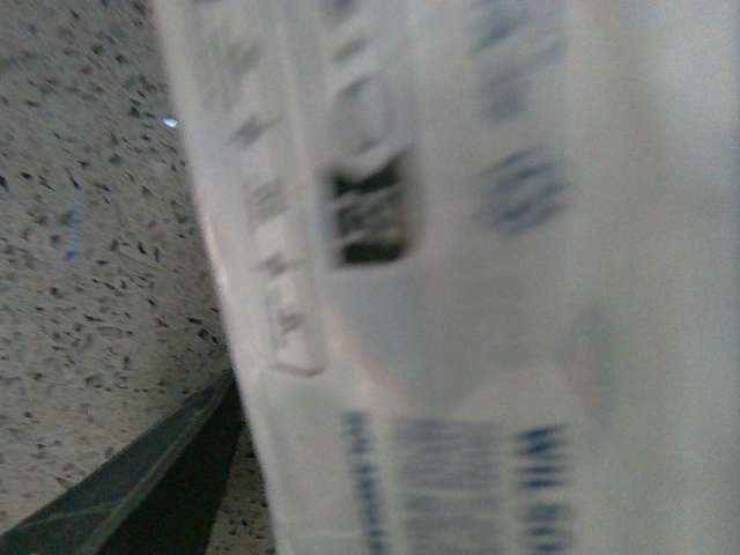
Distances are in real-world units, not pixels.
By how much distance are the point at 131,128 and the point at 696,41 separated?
9.1 cm

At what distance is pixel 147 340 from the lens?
0.095m

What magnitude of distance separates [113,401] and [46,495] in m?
0.024

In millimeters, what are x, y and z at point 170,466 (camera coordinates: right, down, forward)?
(-30, 28, 69)

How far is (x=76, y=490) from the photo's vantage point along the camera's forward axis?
0.062 m

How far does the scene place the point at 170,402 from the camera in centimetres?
9.7

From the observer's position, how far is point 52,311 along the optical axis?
0.296 feet

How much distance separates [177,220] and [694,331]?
8.9 centimetres

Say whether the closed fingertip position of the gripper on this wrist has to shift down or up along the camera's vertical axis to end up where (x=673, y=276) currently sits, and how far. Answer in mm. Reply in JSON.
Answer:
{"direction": "up", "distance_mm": 23}

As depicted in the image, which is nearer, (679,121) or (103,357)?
(679,121)

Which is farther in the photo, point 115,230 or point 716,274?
point 115,230

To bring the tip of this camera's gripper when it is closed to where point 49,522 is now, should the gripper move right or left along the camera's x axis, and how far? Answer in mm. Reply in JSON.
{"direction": "left", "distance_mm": 48}

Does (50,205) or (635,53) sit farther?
(50,205)

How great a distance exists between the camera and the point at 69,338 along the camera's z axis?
0.300 feet

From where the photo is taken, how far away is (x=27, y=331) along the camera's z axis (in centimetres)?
9.0

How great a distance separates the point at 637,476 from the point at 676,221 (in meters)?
0.034

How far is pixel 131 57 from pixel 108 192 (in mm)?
26

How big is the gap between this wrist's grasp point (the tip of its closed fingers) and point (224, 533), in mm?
53

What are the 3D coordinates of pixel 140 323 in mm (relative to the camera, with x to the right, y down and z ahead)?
(-47, 8, 94)

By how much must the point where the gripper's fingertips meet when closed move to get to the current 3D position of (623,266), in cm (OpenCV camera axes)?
(2.3, -2.5, -4.4)

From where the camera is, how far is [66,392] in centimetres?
9.3

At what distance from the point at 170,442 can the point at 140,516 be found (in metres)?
0.012

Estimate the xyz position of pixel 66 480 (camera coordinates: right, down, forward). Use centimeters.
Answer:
(-6.4, 4.1, 9.5)

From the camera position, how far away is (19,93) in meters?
0.084

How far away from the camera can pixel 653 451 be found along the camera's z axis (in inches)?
2.39
